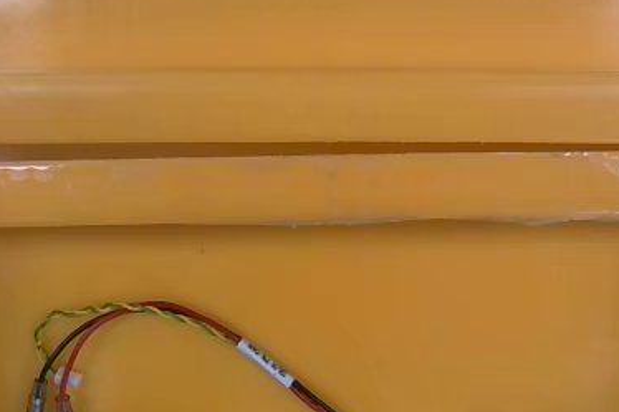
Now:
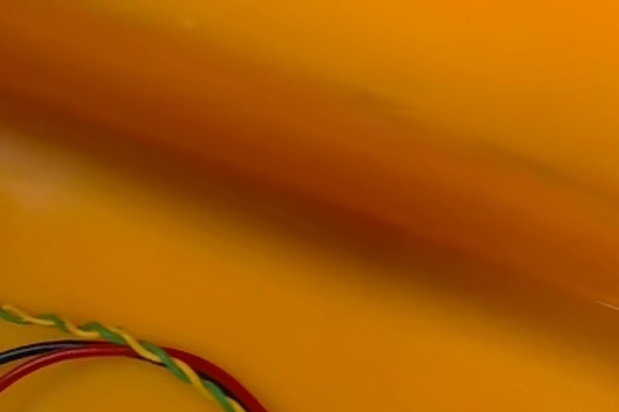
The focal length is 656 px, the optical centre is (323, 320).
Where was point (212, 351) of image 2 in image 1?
[164, 297]
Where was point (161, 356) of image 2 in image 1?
[140, 307]
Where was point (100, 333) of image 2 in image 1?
[110, 307]
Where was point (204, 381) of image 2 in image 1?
[163, 311]
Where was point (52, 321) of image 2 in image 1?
[89, 310]
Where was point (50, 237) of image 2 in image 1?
[71, 274]
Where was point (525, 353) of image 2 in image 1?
[303, 244]
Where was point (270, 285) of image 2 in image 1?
[176, 257]
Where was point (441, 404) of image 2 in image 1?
[275, 281]
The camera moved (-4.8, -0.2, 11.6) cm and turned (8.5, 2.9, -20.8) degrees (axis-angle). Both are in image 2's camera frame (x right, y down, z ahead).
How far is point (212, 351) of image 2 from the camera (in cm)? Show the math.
Same point in image 1: (164, 297)
Lens distortion: small
Without the rotation = (164, 297) rotated by (-8.5, -2.9, 20.8) degrees = (130, 331)
Parallax in x = 130 - 212 = -82 px
Pixels from centre = 130 - 323 = -193 px
Depth = (focal length · move right - pixels from centre · move ahead) / parallax = (656 · (-4.8) - (-193) · 11.6) / (-82) = (-3148.8 - (-2238.8)) / (-82) = -910 / (-82) = 11.1 cm
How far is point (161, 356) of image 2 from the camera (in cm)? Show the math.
Same point in image 1: (140, 307)
Lens distortion: small
Without the rotation = (140, 307) rotated by (-8.5, -2.9, 20.8) degrees = (104, 332)
Parallax in x = 104 - 161 = -57 px
Pixels from centre = 104 - 323 = -219 px
Depth = (focal length · move right - pixels from centre · move ahead) / parallax = (656 · (-4.8) - (-219) · 11.6) / (-57) = (-3148.8 - (-2540.4)) / (-57) = -608.4 / (-57) = 10.7 cm
